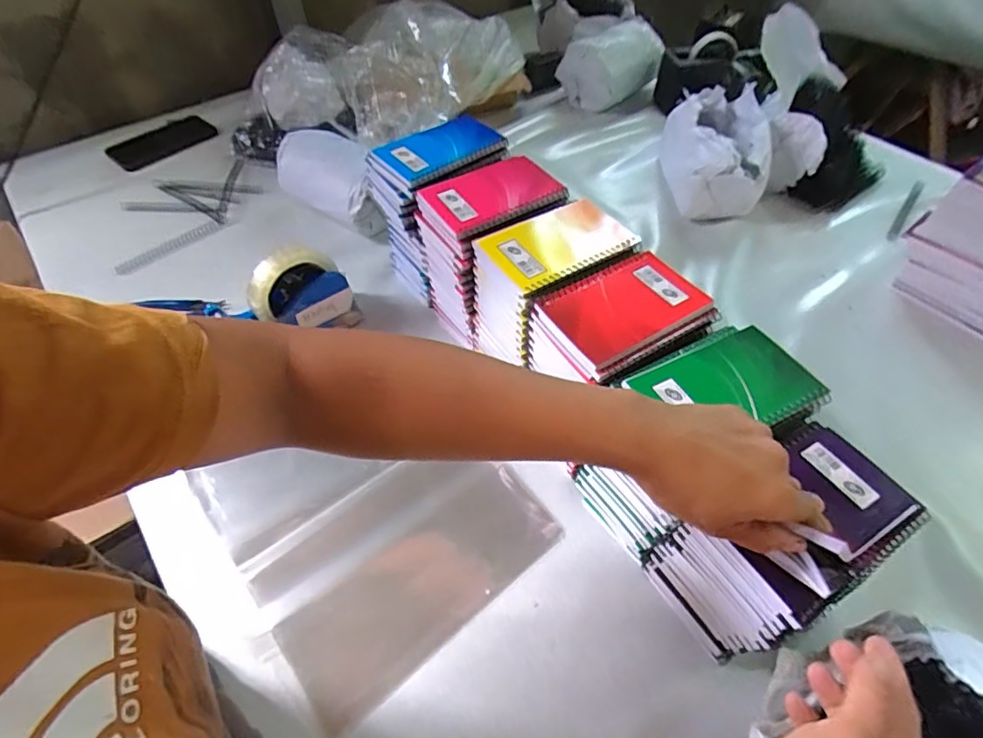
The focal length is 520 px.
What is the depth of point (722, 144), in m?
0.751
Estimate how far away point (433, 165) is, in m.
0.591
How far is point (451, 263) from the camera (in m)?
0.546
